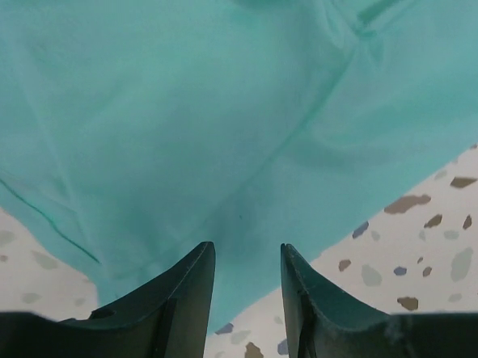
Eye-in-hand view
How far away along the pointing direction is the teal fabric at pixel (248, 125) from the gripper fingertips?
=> 2.7 inches
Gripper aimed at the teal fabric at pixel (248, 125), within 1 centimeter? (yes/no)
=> No
